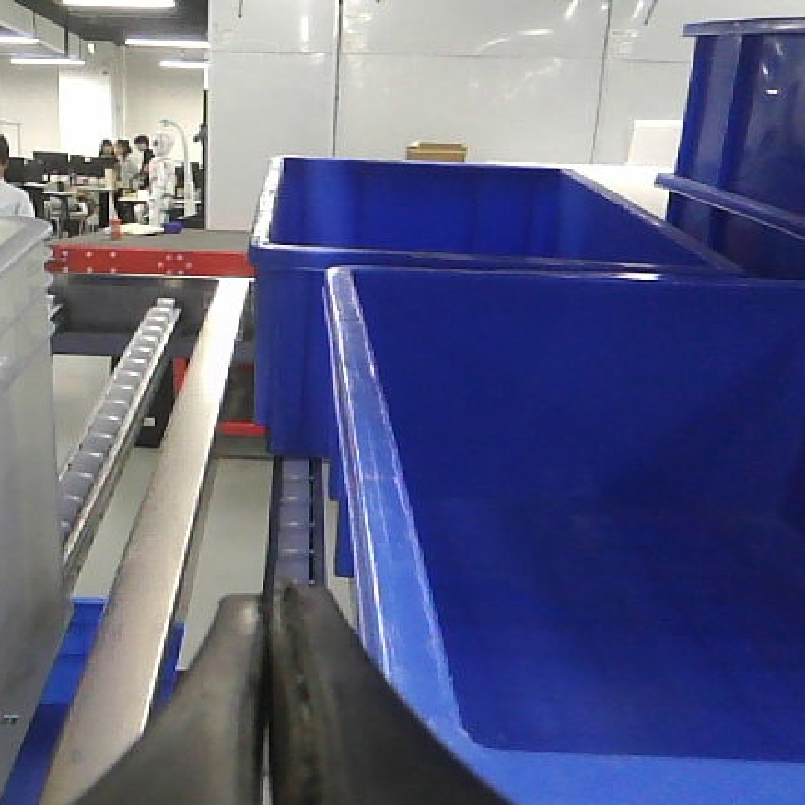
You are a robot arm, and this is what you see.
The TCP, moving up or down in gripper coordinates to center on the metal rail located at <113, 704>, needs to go 18.6 cm down.
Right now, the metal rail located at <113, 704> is 29.4 cm from the gripper tips.
